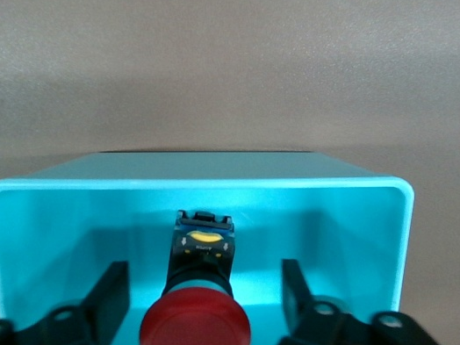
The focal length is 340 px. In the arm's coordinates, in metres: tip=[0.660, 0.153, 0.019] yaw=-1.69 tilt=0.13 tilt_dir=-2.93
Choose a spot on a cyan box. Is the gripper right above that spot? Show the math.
Cyan box: at (198, 184)
Where the gripper would land: (206, 247)
Offset right in the picture ≈ 0.000 m
Offset up in the picture ≈ 0.059 m
Picture right, in the arm's axes = (cos(yaw), sin(yaw)) = (cos(-1.69), sin(-1.69)) = (-0.119, -0.993)
Picture up, in the arm's axes = (-sin(yaw), cos(yaw)) = (0.993, -0.119)
Move = offset right × picture right + offset up × picture up = 0.000 × (-0.119, -0.993) + 0.059 × (0.993, -0.119) = (0.059, -0.007) m
New position = tip + move = (0.660, 0.153) + (0.059, -0.007) = (0.719, 0.146) m
Distance to move = √(0.059² + (-0.007)²) = 0.059 m
Lined up (within 0.02 m)? 0.059 ≥ 0.02, so no
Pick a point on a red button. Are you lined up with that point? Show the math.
Red button: at (197, 332)
Where the gripper would land: (206, 247)
Offset right in the picture ≈ -0.002 m
Offset up in the picture ≈ 0.014 m, after correcting for the viewing angle (in raw pixels, the point is below the landing spot)
Picture right, in the arm's axes = (cos(yaw), sin(yaw)) = (cos(-1.69), sin(-1.69)) = (-0.119, -0.993)
Picture up, in the arm's axes = (-sin(yaw), cos(yaw)) = (0.993, -0.119)
Move = offset right × picture right + offset up × picture up = -0.002 × (-0.119, -0.993) + 0.014 × (0.993, -0.119) = (0.014, 0.000) m
New position = tip + move = (0.660, 0.153) + (0.014, 0.000) = (0.674, 0.153) m
Distance to move = √(0.014² + 0.000²) = 0.014 m
Lined up (within 0.02 m)? 0.014 < 0.02, so yes
